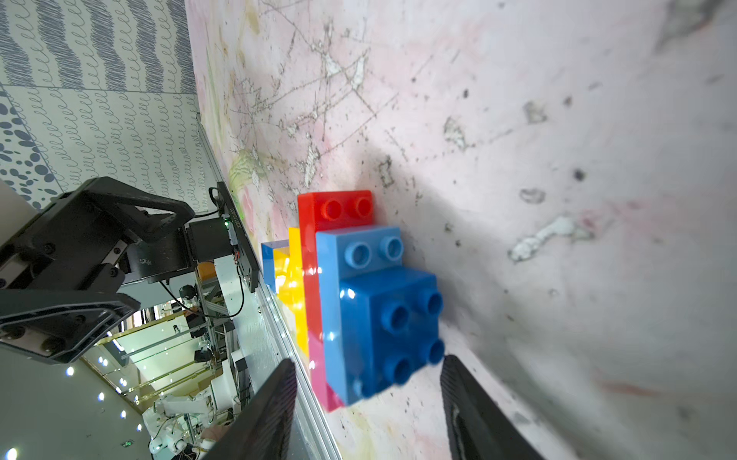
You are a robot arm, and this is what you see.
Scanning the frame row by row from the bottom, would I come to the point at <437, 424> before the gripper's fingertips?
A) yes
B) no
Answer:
A) yes
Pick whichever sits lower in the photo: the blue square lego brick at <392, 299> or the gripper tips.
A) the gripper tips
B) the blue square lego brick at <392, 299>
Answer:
A) the gripper tips
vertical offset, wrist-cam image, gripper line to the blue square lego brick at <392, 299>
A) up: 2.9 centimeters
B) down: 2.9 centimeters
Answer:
A) up: 2.9 centimeters
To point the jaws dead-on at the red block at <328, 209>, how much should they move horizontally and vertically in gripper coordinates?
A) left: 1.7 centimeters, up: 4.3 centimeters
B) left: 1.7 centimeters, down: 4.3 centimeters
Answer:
A) left: 1.7 centimeters, up: 4.3 centimeters
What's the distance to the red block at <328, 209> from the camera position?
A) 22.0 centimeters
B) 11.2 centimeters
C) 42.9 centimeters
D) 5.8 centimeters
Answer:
B) 11.2 centimeters
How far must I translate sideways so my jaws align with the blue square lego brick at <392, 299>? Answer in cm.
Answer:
Right: 0.9 centimeters.
